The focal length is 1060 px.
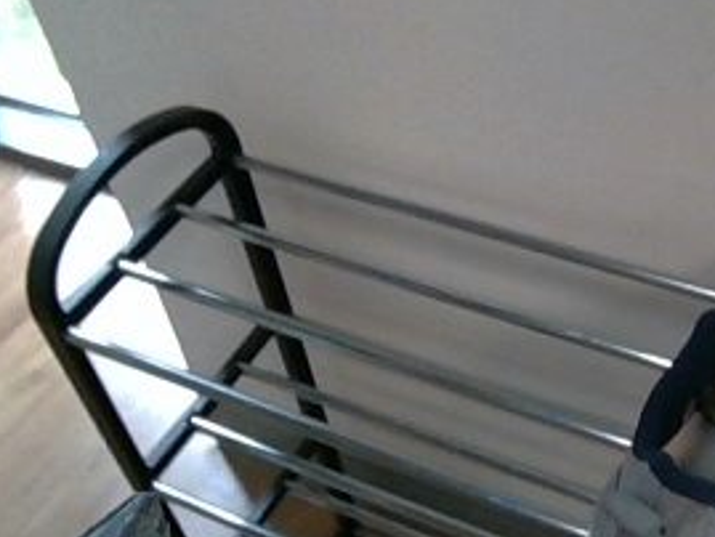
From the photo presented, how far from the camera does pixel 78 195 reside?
56.8cm

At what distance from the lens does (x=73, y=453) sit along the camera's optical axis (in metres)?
1.254

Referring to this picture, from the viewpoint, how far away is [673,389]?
0.417 meters

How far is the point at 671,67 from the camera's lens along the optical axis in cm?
51.5

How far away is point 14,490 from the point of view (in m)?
1.231

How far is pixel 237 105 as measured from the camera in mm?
717

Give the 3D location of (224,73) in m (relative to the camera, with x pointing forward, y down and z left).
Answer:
(0.702, -0.125, 0.083)

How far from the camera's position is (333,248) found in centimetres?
77.3

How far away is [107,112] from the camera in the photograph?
80.5 cm

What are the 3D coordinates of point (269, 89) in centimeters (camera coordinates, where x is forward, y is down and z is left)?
(68.9, -11.3, 5.3)

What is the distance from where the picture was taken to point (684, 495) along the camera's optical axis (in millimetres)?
366

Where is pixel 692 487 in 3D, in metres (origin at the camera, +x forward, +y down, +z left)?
(0.366, 0.079, -0.120)
